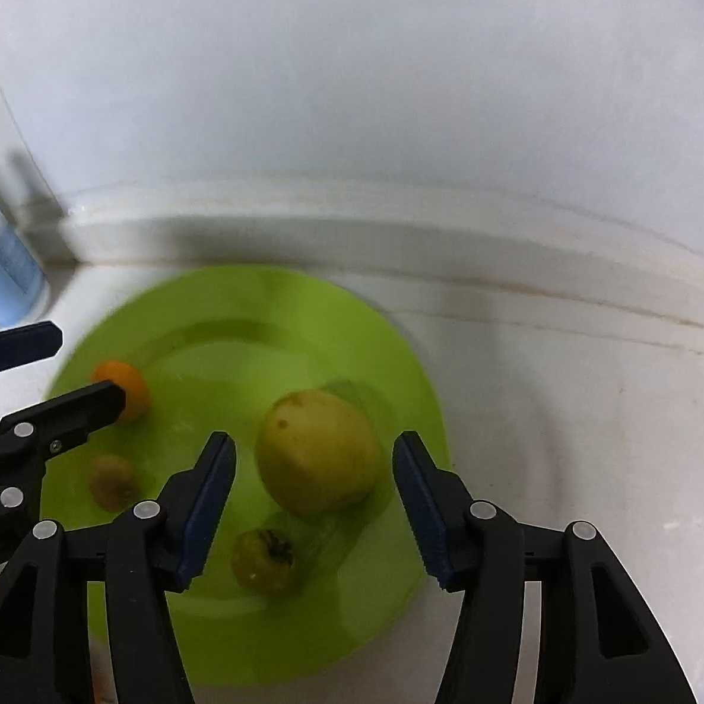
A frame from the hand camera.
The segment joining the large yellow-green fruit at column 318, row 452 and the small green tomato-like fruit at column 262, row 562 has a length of 5 cm.
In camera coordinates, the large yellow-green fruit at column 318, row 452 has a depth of 12 cm.
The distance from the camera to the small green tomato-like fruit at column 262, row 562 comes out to 12 cm.
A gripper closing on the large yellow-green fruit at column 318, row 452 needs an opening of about 5 cm.
